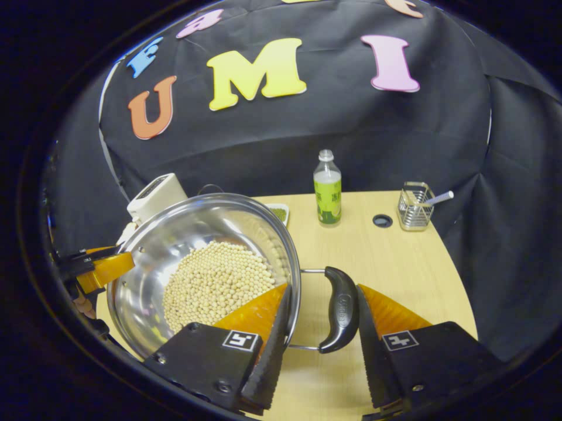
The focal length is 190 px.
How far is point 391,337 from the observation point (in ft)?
0.18

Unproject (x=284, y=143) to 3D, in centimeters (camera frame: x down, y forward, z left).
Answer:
(-26.9, 63.0, -0.3)

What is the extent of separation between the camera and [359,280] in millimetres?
328

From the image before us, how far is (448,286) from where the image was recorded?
0.24 m

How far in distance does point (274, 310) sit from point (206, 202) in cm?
18.5

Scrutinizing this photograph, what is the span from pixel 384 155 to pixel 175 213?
0.66m

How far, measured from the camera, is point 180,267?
23.0 centimetres

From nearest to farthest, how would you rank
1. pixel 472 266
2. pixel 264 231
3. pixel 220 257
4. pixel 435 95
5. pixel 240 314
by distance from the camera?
pixel 240 314
pixel 264 231
pixel 220 257
pixel 435 95
pixel 472 266

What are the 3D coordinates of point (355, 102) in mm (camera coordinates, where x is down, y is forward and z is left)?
(-409, 486, -221)

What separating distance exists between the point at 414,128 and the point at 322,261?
1.961ft

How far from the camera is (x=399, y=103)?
441mm

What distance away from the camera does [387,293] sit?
285 millimetres

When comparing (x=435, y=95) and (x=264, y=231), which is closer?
(x=264, y=231)

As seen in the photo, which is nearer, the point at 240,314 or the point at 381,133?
the point at 240,314

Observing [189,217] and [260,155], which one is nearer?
[189,217]

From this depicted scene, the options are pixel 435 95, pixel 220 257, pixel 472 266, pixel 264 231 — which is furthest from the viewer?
pixel 472 266

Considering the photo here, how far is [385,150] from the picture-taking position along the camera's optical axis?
56.6cm

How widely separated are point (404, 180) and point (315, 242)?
49.5 cm

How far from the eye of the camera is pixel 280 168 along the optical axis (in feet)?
2.27

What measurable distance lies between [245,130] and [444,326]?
2.389 feet

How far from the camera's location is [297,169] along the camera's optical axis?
0.69 metres

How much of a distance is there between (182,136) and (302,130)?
492mm

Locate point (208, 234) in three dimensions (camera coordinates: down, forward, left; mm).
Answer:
(37, 252, 105)
